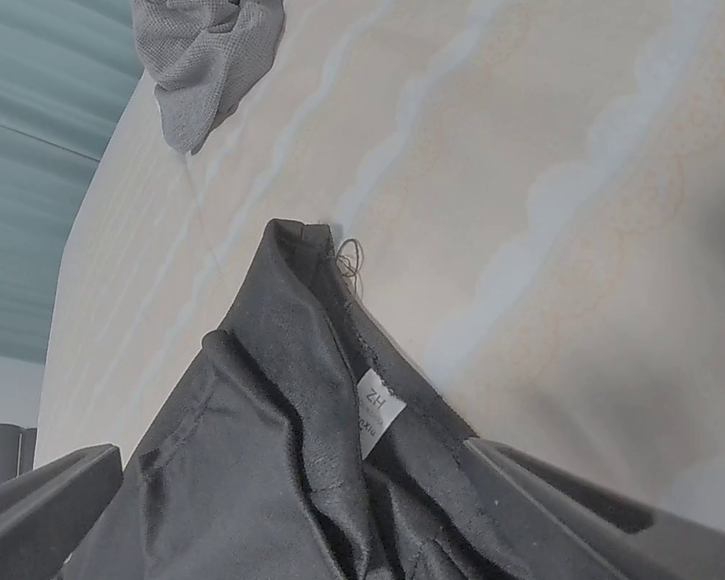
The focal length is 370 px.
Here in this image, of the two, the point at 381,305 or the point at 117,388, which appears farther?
the point at 117,388

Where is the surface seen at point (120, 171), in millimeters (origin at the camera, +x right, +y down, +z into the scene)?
(-485, -241, 631)

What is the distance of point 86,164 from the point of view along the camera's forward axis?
127.3 cm

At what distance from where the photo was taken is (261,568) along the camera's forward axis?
12.1 cm

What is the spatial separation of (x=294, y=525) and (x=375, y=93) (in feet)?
0.61

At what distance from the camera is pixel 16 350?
5.627ft

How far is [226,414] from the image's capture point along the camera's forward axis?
0.17 meters

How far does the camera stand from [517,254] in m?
0.11

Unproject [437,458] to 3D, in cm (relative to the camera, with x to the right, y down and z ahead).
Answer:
(2.4, 5.1, 11.1)

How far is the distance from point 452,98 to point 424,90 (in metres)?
0.02

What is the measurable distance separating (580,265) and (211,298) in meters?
0.20

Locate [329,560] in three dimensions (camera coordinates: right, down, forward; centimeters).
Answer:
(-0.7, 8.5, 10.3)

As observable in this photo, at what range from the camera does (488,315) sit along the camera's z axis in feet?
0.38

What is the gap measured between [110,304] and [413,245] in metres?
0.43

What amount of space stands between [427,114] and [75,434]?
575mm

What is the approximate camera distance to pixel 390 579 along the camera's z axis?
0.10 meters

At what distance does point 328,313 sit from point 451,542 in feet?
0.29

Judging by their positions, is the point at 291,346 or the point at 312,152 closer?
the point at 291,346

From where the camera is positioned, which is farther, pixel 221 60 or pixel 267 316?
pixel 221 60

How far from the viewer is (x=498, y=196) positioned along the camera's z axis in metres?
0.12

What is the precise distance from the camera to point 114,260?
1.476 ft

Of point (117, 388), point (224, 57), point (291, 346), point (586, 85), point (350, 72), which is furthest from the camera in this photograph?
point (117, 388)

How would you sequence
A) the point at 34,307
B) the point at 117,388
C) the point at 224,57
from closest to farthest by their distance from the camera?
1. the point at 224,57
2. the point at 117,388
3. the point at 34,307
